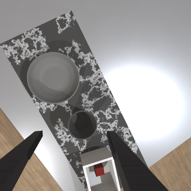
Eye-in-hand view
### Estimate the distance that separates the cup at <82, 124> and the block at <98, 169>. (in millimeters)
roughly 154 millimeters

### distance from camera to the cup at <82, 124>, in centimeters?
roughly 44.5 centimeters

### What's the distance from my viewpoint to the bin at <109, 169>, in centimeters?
roughly 48.3 centimeters

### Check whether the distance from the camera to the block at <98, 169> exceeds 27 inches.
no

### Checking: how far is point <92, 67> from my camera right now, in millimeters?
roughly 440 millimeters

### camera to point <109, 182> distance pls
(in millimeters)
roughly 487 millimeters

